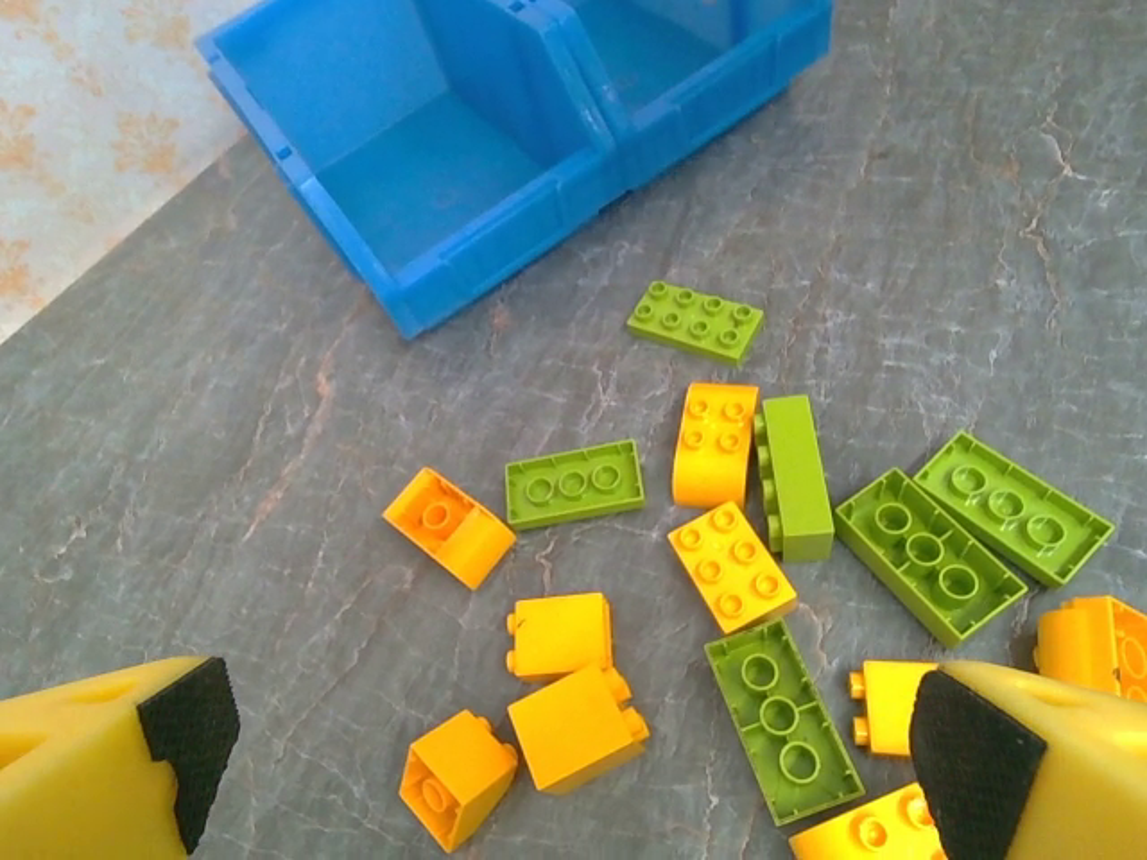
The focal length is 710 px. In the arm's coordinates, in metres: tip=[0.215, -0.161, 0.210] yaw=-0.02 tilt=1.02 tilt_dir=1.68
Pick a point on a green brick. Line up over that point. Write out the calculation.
Green brick: at (802, 765)
Spot straight below the gripper: (696, 805)
Gap right in the picture ≈ 0.039 m
Gap up in the picture ≈ 0.011 m
Picture right, in the arm's axes = (cos(yaw), sin(yaw)) = (cos(-0.02), sin(-0.02)) = (1.000, -0.020)
Picture up, in the arm's axes = (-sin(yaw), cos(yaw)) = (0.020, 1.000)
Move = gap right × picture right + gap up × picture up = 0.039 × (1.000, -0.020) + 0.011 × (0.020, 1.000) = (0.039, 0.010) m
Goal = tip + move = (0.215, -0.161) + (0.039, 0.010) = (0.254, -0.151) m
Length of the move = √(0.039² + 0.010²) = 0.040 m
Lined up before moving (within 0.02 m)? 0.040 ≥ 0.02, so no
